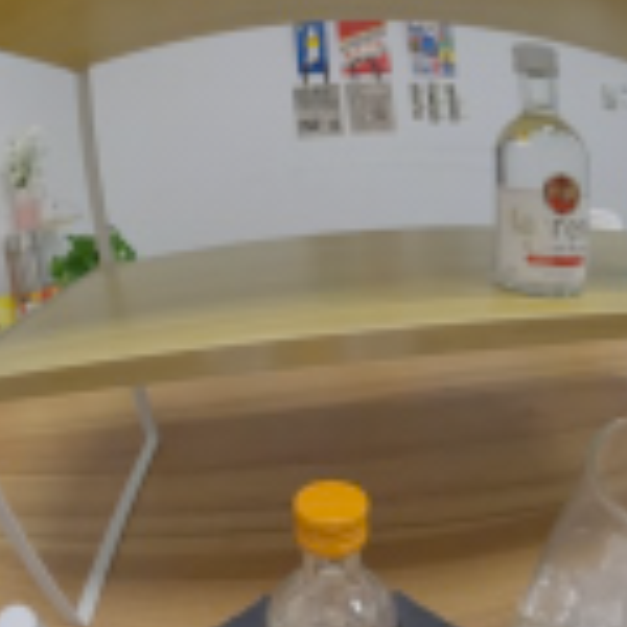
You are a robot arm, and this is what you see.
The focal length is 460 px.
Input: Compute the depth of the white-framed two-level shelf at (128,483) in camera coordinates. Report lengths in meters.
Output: 0.309 meters
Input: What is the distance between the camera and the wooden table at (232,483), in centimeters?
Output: 31.2 centimeters
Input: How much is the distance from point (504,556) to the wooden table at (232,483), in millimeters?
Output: 195 millimeters
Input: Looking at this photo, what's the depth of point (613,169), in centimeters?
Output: 185.3 centimeters
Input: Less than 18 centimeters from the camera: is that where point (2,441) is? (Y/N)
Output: N
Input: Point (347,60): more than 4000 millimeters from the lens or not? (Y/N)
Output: N
